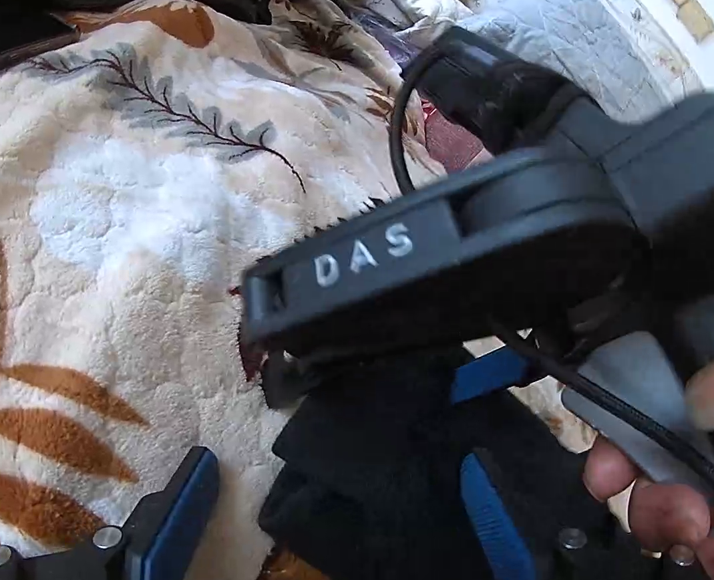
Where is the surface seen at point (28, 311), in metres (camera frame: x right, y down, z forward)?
(-0.095, 0.003, 0.091)

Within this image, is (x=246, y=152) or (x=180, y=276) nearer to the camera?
(x=180, y=276)

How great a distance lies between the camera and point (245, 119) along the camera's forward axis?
0.242m

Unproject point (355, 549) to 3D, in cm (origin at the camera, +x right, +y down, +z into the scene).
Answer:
(0.0, 7.9, 10.8)

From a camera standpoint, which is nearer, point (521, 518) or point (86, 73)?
point (521, 518)

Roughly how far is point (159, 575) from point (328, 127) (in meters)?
0.304

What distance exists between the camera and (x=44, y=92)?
0.453 ft

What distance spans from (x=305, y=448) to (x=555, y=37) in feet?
2.258

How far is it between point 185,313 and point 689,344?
5.68 inches

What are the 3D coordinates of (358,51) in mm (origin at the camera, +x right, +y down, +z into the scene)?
(5, -333, 503)

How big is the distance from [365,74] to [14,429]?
1.851 feet

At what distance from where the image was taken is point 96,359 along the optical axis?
99mm

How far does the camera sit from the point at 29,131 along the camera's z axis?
12.0 cm

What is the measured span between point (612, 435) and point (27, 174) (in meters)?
0.199

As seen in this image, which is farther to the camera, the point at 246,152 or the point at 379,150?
the point at 379,150

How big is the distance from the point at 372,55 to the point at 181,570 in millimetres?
623

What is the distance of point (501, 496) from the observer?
0.084 meters

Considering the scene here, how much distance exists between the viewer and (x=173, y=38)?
23.2 centimetres

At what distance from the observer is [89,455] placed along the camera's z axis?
0.274 ft

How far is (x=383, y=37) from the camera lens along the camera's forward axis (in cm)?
56.7

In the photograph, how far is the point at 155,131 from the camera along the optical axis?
0.183 m

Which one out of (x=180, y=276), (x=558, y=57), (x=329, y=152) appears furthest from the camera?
(x=558, y=57)

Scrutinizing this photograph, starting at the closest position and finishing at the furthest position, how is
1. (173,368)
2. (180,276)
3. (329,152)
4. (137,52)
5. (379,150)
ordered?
(173,368) → (180,276) → (137,52) → (329,152) → (379,150)
